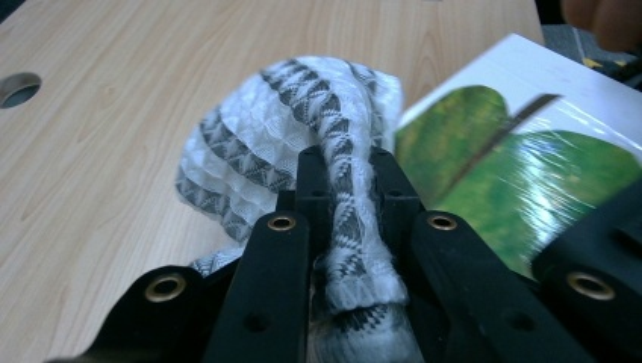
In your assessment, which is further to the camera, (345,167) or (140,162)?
(140,162)

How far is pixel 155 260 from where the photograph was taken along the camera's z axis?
23.0cm

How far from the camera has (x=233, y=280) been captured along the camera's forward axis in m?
0.06

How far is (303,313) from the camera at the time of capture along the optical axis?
2.10 inches

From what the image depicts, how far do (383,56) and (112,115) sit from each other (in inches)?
10.43

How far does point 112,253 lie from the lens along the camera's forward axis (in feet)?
0.77

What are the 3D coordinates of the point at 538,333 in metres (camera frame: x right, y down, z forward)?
(0.032, 0.022, 0.048)

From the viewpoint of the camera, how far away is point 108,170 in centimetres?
27.0

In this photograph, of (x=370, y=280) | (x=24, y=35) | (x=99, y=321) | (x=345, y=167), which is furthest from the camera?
(x=24, y=35)

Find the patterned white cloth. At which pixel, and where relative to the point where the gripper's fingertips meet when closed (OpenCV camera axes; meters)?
[303,129], offset (-0.016, -0.021, 0.006)

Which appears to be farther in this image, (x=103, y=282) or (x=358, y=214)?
(x=103, y=282)

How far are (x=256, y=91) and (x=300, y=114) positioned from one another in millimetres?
23

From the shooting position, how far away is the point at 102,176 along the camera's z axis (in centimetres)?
26.7

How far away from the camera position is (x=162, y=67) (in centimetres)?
33.1

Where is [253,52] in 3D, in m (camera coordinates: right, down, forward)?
(-0.070, -0.135, 0.342)

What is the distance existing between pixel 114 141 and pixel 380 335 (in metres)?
0.30

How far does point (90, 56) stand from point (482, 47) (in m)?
0.41

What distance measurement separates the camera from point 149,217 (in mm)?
248
